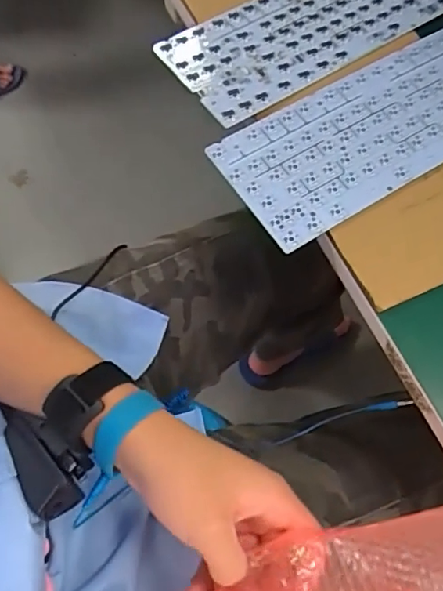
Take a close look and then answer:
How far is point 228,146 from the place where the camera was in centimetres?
47.3

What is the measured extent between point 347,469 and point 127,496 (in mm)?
192

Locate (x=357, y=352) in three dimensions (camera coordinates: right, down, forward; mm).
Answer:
(310, 129, 1204)

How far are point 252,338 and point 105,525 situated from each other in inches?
10.76

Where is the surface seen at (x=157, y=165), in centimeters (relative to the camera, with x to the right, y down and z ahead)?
(-18.3, -37.4, 156.2)

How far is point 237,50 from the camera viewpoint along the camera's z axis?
1.713ft

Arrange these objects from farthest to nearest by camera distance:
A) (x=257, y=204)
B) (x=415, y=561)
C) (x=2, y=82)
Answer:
(x=2, y=82)
(x=257, y=204)
(x=415, y=561)

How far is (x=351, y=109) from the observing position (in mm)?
488

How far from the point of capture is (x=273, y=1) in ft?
1.814

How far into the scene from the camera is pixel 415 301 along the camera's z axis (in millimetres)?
414

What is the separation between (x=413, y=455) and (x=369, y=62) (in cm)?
37.1

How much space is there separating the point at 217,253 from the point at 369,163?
17.7 centimetres

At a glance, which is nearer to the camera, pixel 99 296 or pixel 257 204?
pixel 257 204

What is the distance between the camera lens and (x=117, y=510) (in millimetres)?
424

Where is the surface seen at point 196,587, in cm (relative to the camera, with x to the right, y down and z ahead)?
(-1.5, 18.6, 34.1)

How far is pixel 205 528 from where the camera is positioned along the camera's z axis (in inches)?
12.26

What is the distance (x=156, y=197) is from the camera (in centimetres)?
160.1

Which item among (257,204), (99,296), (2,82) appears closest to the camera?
(257,204)

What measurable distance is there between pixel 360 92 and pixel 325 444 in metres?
0.330

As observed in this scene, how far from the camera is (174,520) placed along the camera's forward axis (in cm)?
31.8

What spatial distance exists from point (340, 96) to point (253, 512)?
371 millimetres

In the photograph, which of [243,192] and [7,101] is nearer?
[243,192]

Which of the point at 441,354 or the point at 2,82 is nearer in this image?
the point at 441,354
